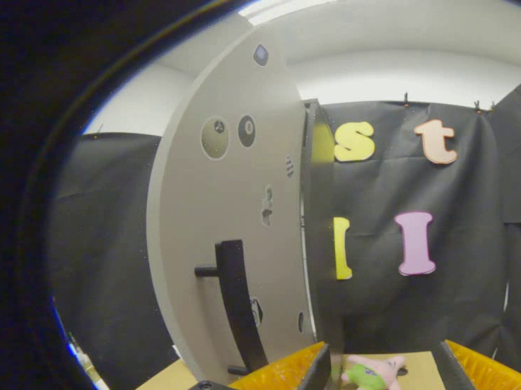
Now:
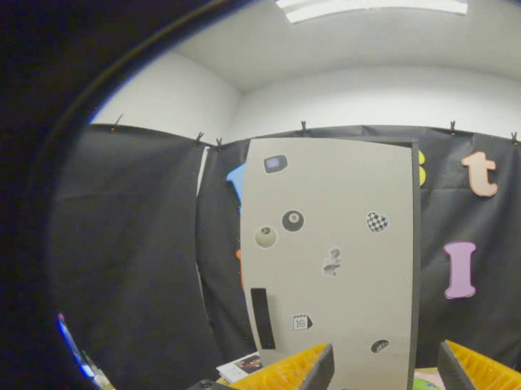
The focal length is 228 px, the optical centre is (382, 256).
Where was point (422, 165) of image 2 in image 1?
[370, 136]
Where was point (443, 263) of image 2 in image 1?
[395, 236]
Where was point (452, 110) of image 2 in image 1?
[409, 86]
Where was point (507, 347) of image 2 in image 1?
[480, 335]
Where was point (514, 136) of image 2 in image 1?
[477, 104]
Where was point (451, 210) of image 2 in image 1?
[403, 179]
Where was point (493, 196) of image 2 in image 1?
[452, 164]
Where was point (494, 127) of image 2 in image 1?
[454, 97]
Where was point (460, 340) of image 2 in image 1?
[423, 324]
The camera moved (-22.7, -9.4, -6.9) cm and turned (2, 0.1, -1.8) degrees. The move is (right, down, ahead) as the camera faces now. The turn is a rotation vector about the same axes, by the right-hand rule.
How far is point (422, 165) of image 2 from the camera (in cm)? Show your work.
In image 1: (370, 136)
Lens distortion: too large to triangulate
Estimated depth ≈ 100.6 cm
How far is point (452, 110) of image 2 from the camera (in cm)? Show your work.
In image 1: (409, 86)
Lens distortion: too large to triangulate
Estimated depth ≈ 100.4 cm
